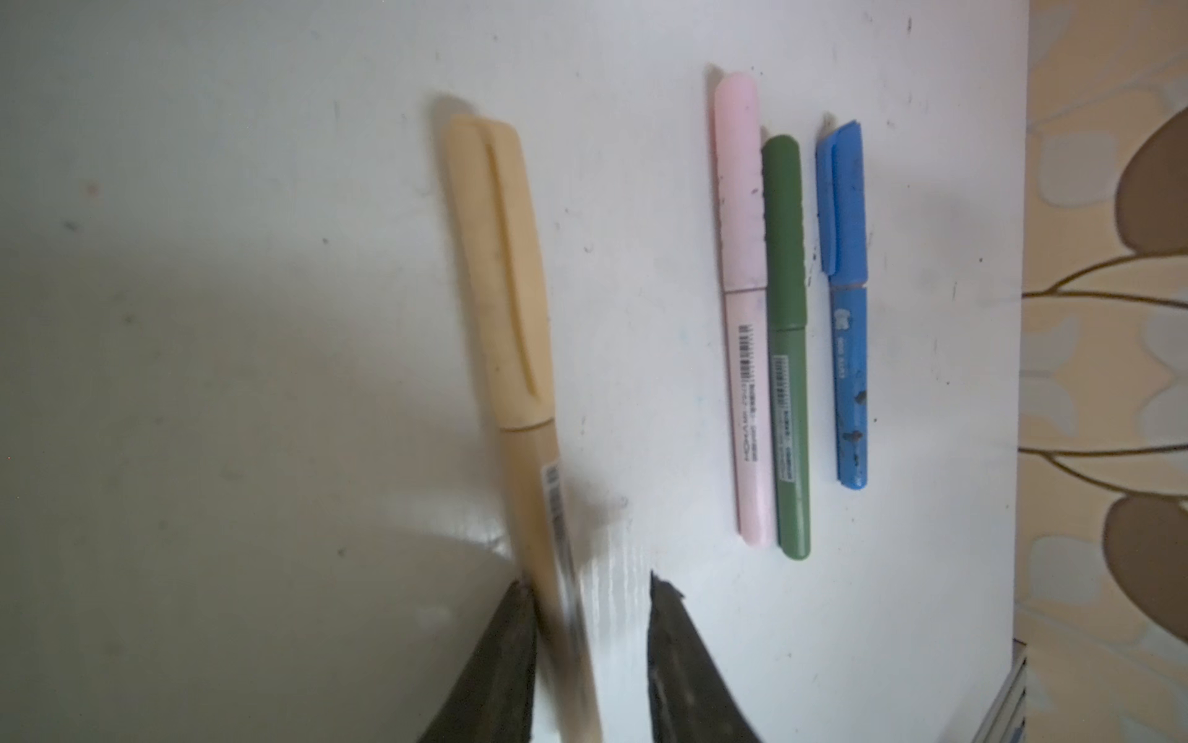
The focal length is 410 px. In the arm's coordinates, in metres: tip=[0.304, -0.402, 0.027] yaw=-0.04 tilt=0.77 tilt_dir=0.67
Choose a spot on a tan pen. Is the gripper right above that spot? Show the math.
Tan pen: at (489, 176)
Where the gripper would land: (576, 600)
Offset right in the picture ≈ -0.024 m
Offset up in the picture ≈ 0.087 m
Picture right, in the arm's axes = (cos(yaw), sin(yaw)) = (cos(-0.04), sin(-0.04)) = (0.999, -0.040)
Picture up, in the arm's axes = (-sin(yaw), cos(yaw)) = (0.040, 0.999)
Move = offset right × picture right + offset up × picture up = -0.024 × (0.999, -0.040) + 0.087 × (0.040, 0.999) = (-0.020, 0.088) m
Target = tip + move = (0.304, -0.402) + (-0.020, 0.088) = (0.284, -0.314) m
Length of the move = √((-0.020)² + 0.088²) = 0.090 m
Lined up (within 0.02 m)? 0.090 ≥ 0.02, so no
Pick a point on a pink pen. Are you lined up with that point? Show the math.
Pink pen: at (736, 96)
Where the gripper would land: (576, 600)
Offset right in the picture ≈ 0.050 m
Offset up in the picture ≈ 0.126 m
Picture right, in the arm's axes = (cos(yaw), sin(yaw)) = (cos(-0.04), sin(-0.04)) = (0.999, -0.040)
Picture up, in the arm's axes = (-sin(yaw), cos(yaw)) = (0.040, 0.999)
Move = offset right × picture right + offset up × picture up = 0.050 × (0.999, -0.040) + 0.126 × (0.040, 0.999) = (0.055, 0.124) m
Target = tip + move = (0.304, -0.402) + (0.055, 0.124) = (0.359, -0.278) m
Length of the move = √(0.055² + 0.124²) = 0.136 m
Lined up (within 0.02 m)? 0.136 ≥ 0.02, so no
